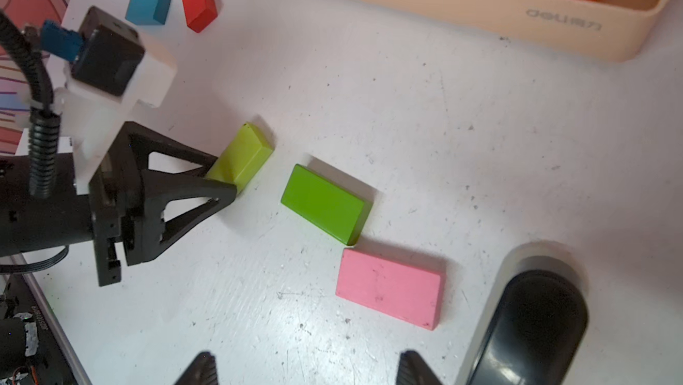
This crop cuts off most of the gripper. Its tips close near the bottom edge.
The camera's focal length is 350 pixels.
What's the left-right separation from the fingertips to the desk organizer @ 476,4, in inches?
3.4 to the right
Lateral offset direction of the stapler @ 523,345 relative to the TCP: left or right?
right
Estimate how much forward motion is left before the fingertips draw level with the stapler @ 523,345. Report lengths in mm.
29
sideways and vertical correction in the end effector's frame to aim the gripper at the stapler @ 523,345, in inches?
3.1 to the right, 1.0 down
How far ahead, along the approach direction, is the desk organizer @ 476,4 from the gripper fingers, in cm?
14.0
